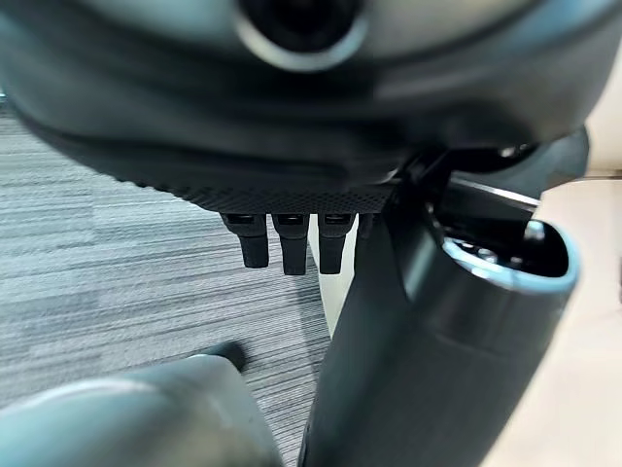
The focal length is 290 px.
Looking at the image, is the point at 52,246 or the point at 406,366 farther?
the point at 52,246

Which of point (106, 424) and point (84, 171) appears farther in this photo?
point (84, 171)

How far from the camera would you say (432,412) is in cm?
6.7

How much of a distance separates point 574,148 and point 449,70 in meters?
0.040

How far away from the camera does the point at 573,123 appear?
0.186 ft

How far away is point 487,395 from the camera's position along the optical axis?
63 mm

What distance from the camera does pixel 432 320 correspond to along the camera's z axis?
0.201ft

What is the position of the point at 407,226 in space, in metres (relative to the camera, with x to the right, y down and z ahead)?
(0.019, -0.004, 0.069)

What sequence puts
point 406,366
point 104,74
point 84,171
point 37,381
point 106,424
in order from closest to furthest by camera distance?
point 104,74
point 406,366
point 106,424
point 37,381
point 84,171

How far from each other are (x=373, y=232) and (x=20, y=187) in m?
0.807

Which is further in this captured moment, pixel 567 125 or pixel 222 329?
pixel 222 329

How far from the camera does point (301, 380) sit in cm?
62.2

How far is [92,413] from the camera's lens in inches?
5.11

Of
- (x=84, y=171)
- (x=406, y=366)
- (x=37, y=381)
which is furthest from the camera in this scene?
(x=84, y=171)

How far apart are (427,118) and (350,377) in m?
0.066

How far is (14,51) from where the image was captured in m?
0.043

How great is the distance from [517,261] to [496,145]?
2.5 centimetres

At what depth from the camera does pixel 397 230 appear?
71mm

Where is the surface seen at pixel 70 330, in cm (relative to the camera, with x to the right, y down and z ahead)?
(-47.2, 15.8, 54.5)

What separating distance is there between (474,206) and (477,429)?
50 millimetres

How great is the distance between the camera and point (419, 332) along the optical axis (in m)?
0.063

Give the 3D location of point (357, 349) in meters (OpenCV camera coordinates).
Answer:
(0.008, 0.028, 0.078)

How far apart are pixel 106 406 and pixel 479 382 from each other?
0.157m
